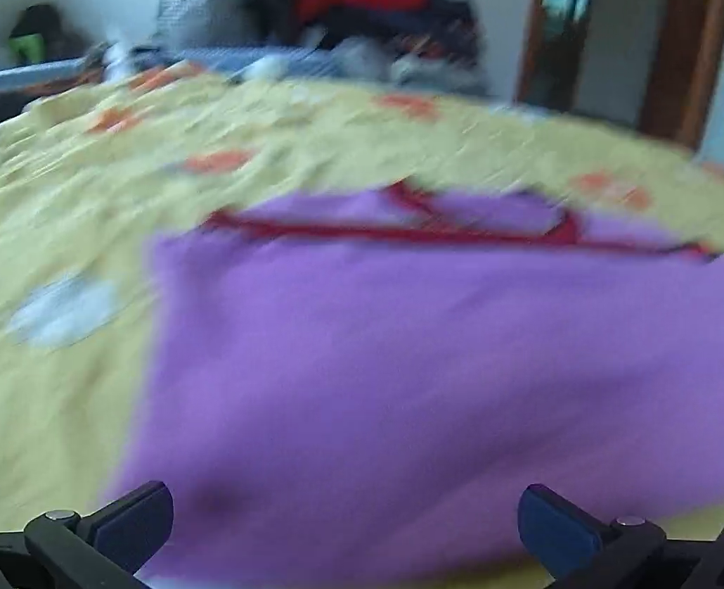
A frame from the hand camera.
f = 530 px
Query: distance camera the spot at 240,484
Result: Approx. 173 millimetres
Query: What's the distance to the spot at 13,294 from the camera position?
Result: Approx. 269 millimetres
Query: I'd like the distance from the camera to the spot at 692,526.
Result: Approx. 173 millimetres
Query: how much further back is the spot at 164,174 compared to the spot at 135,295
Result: Approx. 143 millimetres
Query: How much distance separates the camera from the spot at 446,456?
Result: Approx. 198 millimetres
